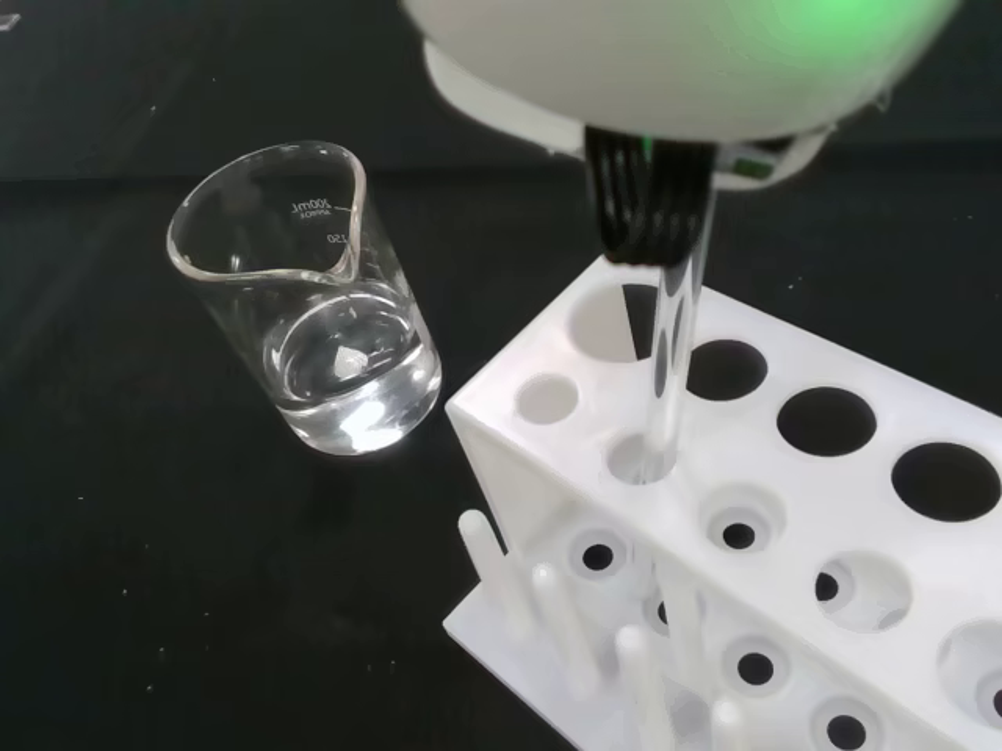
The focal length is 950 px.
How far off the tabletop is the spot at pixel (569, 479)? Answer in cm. It's 8.9cm up.
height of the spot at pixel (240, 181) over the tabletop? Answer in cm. Its height is 9.3cm.
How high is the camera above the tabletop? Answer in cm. The camera is at 27.7cm.
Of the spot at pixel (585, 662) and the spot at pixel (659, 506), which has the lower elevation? The spot at pixel (585, 662) is lower.
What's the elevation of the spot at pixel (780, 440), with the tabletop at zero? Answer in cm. Its height is 9.0cm.
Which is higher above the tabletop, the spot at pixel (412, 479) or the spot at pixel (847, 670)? It's the spot at pixel (847, 670).
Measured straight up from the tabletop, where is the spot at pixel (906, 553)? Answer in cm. Its height is 9.0cm.
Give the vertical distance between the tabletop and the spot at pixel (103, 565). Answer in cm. It's 0.0cm up.
